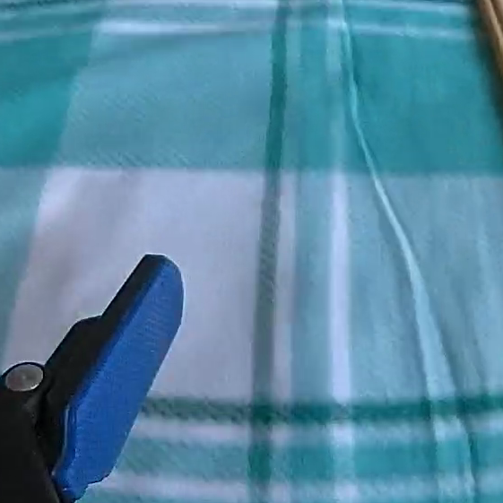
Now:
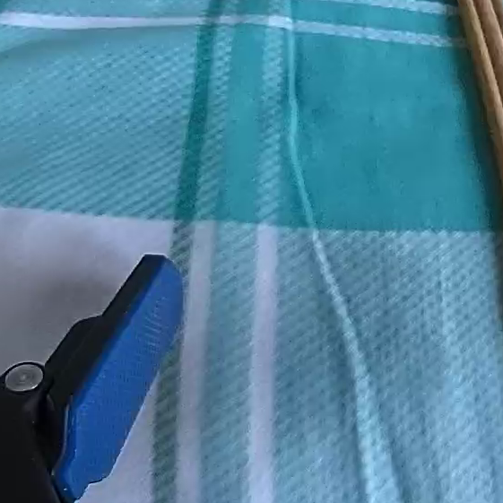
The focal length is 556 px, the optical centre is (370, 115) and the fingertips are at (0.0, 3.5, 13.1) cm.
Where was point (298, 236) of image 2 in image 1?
[363, 180]
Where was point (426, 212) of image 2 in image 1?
[462, 162]
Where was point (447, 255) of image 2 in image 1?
[480, 193]
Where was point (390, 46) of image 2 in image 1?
[426, 40]
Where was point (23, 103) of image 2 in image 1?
[130, 91]
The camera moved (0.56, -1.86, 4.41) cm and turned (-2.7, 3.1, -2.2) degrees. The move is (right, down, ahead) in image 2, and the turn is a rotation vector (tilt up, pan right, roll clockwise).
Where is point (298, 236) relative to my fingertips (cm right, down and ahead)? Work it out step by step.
Match in image 1: (363, 180)
Lens distortion: small
Corrected for the turn = (363, 180) rotated by (2.7, -3.1, 2.2) degrees = (331, 153)
Parallax in y = 153 - 236 = -83 px
Pixels from centre = 153 - 115 = 38 px
Depth = (focal length * move down - pixels from centre * move ahead) / parallax = (556 * (-1.86) - 38 * 4.41) / (-83) = (-1034.16 - 167.58) / (-83) = -1201.74 / (-83) = 14.5 cm
Right of the camera = (x - centre x) * depth / focal length = (298 - 370) * 14.5 / 556 = -1.9 cm
Down from the camera = (y - centre y) * depth / focal length = (236 - 115) * 14.5 / 556 = 3.2 cm
Offset = (right, down, depth) - fingertips = (-1.9, 3.2, 14.5) - (0.0, 3.5, 13.1) = (-1.9, -0.3, 1.4) cm
Between the fingers? maybe
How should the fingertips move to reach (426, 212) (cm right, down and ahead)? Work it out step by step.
Match in image 1: (462, 162)
Lens distortion: small
Corrected for the turn = (462, 162) rotated by (2.7, -3.1, 2.2) degrees = (430, 138)
Parallax in y = 138 - 212 = -74 px
Pixels from centre = 138 - 115 = 23 px
Depth = (focal length * move down - pixels from centre * move ahead) / parallax = (556 * (-1.86) - 23 * 4.41) / (-74) = (-1034.16 - 101.43) / (-74) = -1135.59 / (-74) = 15.3 cm
Right of the camera = (x - centre x) * depth / focal length = (426 - 370) * 15.3 / 556 = 1.5 cm
Down from the camera = (y - centre y) * depth / focal length = (212 - 115) * 15.3 / 556 = 2.7 cm
Offset = (right, down, depth) - fingertips = (1.5, 2.7, 15.3) - (0.0, 3.5, 13.1) = (1.5, -0.8, 2.2) cm
Between the fingers? no
